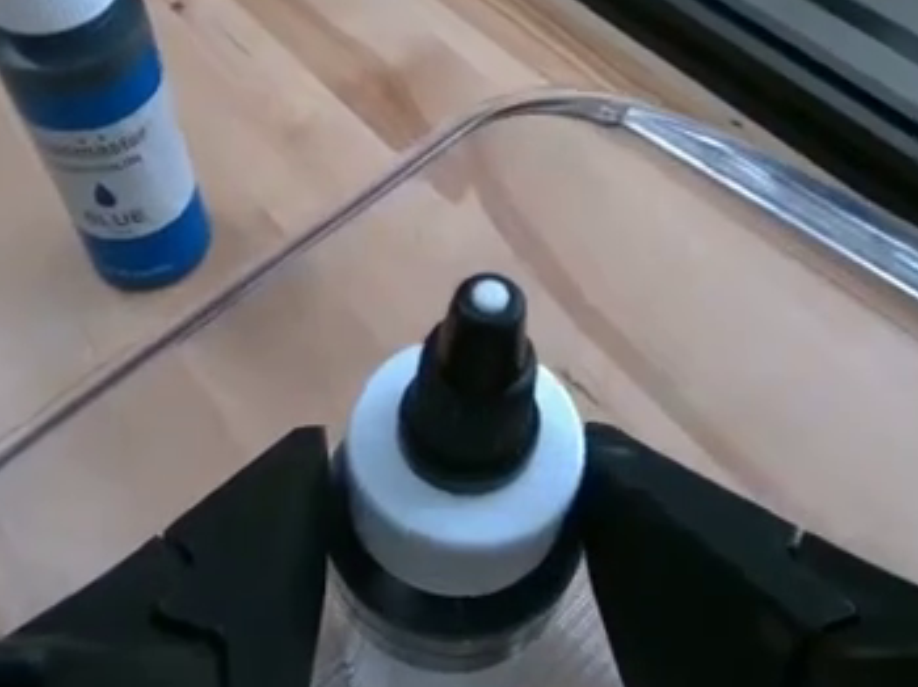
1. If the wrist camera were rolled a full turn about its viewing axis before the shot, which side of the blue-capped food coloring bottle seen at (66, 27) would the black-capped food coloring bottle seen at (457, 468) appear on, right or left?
right
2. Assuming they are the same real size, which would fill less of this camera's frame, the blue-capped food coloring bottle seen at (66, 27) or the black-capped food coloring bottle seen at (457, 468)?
the blue-capped food coloring bottle
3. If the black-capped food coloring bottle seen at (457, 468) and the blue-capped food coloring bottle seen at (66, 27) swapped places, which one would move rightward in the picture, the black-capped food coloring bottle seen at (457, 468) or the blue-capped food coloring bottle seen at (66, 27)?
the blue-capped food coloring bottle
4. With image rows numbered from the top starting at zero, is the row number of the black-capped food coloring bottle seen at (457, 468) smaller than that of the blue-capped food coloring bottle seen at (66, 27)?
no
